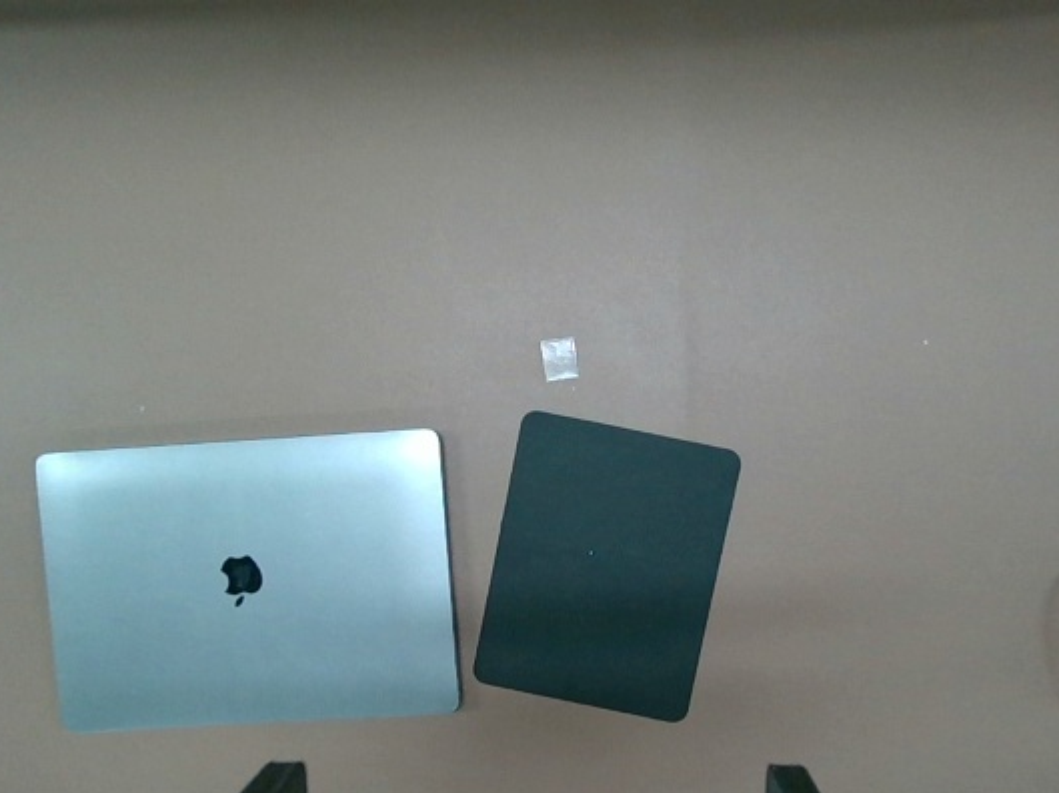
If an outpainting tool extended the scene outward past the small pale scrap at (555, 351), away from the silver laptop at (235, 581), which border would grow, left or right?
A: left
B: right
B
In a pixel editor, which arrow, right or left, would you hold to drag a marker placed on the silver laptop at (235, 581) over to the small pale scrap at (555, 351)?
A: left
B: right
B
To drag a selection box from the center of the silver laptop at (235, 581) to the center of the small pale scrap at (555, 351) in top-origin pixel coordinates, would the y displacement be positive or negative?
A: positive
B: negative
B
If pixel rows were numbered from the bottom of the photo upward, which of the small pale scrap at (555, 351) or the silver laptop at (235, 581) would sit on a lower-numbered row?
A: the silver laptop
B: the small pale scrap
A
